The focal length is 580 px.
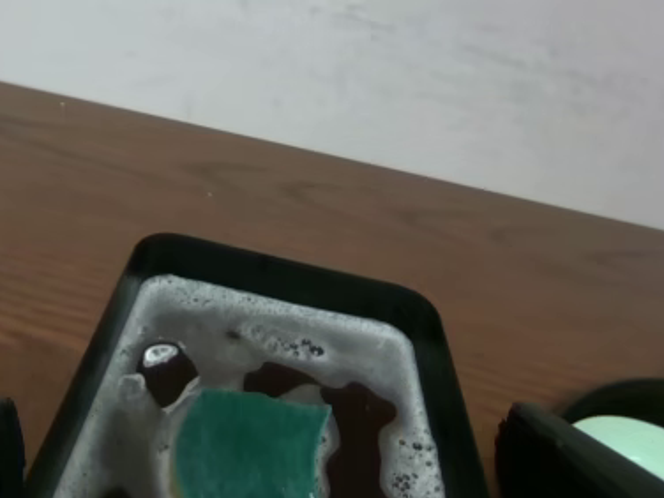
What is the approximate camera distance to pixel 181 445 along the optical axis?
0.817 feet

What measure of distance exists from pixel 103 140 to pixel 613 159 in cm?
52.5

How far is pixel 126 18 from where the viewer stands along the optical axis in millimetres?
507

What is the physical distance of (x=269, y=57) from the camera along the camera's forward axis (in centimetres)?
54.2

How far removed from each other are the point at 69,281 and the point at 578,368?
1.146ft

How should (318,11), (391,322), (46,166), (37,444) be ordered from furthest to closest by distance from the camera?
(318,11) → (46,166) → (391,322) → (37,444)

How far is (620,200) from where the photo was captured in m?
0.675

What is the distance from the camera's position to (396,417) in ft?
1.068

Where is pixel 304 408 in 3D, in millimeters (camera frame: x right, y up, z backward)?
(-14, -79, -287)

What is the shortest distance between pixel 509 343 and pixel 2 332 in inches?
13.04

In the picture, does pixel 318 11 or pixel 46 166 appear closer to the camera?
pixel 46 166

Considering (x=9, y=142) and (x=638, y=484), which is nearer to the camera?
(x=638, y=484)

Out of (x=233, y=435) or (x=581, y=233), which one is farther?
(x=581, y=233)

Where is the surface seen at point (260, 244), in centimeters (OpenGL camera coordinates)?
(-5.5, 0.4, -43.2)

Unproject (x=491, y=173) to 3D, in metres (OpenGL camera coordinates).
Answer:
(0.169, 0.081, -0.639)

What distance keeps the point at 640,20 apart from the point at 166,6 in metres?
0.442

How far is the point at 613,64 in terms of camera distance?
22.98 inches

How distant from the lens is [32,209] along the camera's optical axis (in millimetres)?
383

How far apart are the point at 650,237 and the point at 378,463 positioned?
1.686ft

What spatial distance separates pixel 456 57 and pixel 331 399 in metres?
0.380

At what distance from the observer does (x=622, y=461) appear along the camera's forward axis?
0.078 meters

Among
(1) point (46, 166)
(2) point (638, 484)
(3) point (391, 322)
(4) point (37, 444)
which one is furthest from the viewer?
(1) point (46, 166)

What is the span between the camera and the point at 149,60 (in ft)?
1.744
